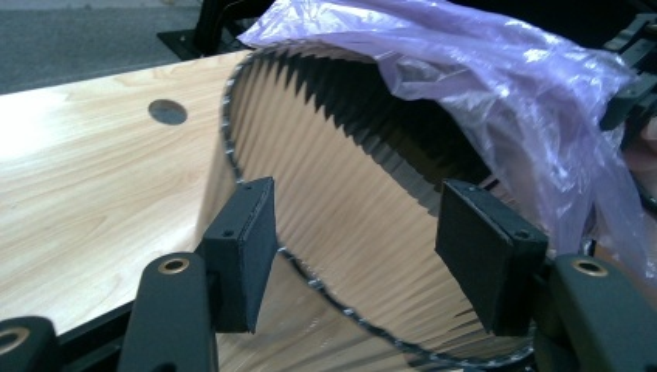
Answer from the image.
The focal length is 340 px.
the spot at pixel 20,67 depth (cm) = 115
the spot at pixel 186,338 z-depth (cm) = 5
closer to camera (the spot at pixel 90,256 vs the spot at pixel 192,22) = spot at pixel 90,256
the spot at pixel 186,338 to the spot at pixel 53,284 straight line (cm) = 32
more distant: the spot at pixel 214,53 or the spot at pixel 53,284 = spot at pixel 214,53
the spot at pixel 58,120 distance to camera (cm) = 38
